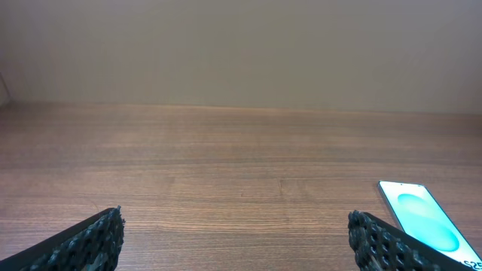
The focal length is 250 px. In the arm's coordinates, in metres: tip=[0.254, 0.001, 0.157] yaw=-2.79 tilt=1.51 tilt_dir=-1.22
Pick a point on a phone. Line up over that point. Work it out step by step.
Phone: pixel (422, 219)
Where the gripper would land: below the picture
Gap right in the picture ≈ 0.246 m
Gap up in the picture ≈ 0.155 m
Picture right, in the arm's axes = (cos(yaw), sin(yaw)) = (cos(-2.79), sin(-2.79)) = (-0.939, -0.344)
Picture up, in the arm's axes = (-sin(yaw), cos(yaw)) = (0.344, -0.939)
Move = gap right × picture right + gap up × picture up = 0.246 × (-0.939, -0.344) + 0.155 × (0.344, -0.939) = (-0.178, -0.230) m
New position = tip + move = (0.254, 0.001) + (-0.178, -0.230) = (0.076, -0.229) m
Distance to move = √((-0.178)² + (-0.230)²) = 0.291 m
Lined up already (within 0.02 m)? 0.291 ≥ 0.02, so no
